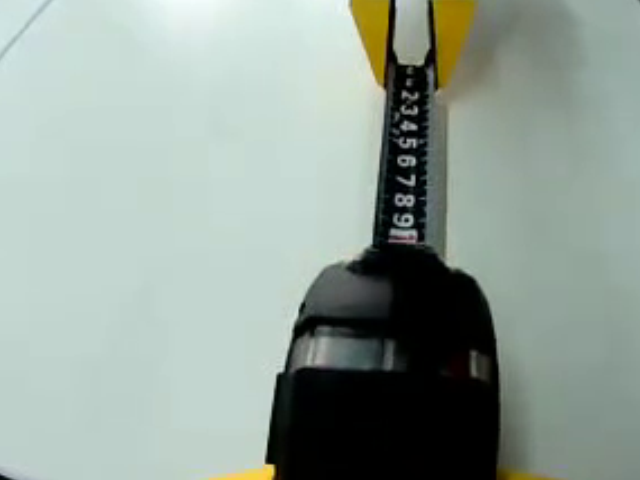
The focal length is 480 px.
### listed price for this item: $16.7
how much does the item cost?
$16.7

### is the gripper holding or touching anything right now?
the yellow tips at the top seem to be at the end of the pulled-out measuring tape.

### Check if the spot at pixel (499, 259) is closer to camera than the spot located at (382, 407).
nope

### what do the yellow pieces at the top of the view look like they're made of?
they look like they're made of plastic.

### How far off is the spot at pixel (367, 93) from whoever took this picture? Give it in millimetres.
around 250 millimetres

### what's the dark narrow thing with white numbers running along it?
the blade of a tape measure

